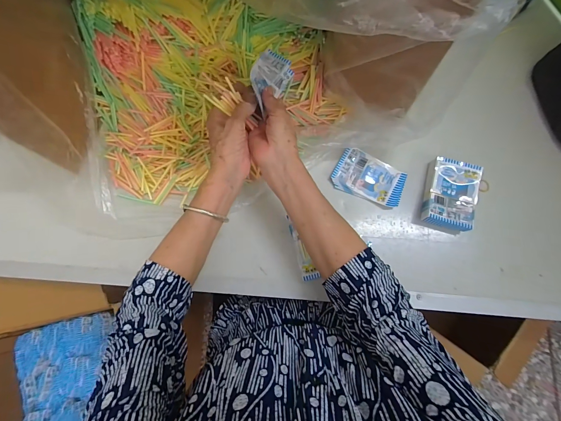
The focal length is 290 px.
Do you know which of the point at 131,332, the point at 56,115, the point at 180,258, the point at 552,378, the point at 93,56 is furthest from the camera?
the point at 552,378

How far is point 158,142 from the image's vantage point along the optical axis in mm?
471

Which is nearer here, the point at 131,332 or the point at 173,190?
the point at 131,332

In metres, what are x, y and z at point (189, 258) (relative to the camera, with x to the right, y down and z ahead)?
(-0.114, 0.060, 0.359)

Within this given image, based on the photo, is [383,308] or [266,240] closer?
[383,308]

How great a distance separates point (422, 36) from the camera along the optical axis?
27.9 centimetres

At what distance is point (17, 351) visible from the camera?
60.1cm

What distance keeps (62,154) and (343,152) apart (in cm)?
42.0

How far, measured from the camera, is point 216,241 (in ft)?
1.521

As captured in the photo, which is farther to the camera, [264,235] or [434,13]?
[264,235]

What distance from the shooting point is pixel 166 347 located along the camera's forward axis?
12.27 inches

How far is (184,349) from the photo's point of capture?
0.352 m

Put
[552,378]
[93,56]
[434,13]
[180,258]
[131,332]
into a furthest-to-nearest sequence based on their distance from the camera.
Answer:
[552,378]
[93,56]
[180,258]
[131,332]
[434,13]

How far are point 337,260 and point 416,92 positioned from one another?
235 millimetres

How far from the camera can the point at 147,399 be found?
0.247 m

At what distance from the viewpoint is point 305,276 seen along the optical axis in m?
0.442

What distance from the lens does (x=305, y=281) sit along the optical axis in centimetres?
44.1

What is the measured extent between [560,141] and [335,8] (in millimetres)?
486

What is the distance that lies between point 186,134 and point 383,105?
309mm

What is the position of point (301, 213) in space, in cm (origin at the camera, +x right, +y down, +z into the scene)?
(2.7, 0.3, 36.0)

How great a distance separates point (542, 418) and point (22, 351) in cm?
151.5

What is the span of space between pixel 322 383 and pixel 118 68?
534 millimetres

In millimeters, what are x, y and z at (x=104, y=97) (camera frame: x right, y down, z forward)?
(-286, -183, 464)
